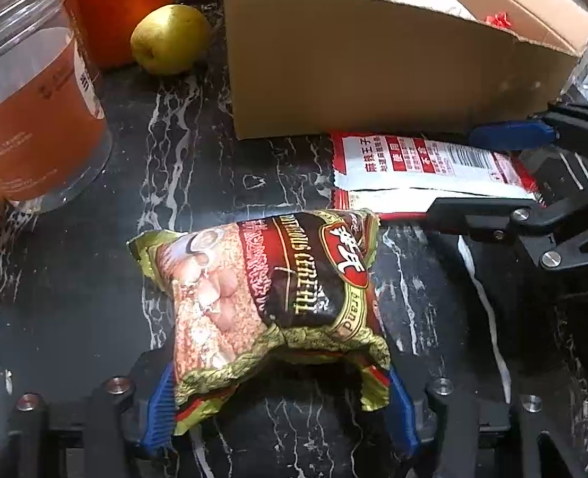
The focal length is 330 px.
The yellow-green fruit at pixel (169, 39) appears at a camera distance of 7 inches.
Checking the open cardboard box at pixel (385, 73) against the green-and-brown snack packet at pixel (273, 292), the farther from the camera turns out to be the open cardboard box.
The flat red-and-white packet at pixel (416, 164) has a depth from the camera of 6 inches.
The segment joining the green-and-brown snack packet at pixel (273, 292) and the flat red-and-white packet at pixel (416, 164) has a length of 4 inches.
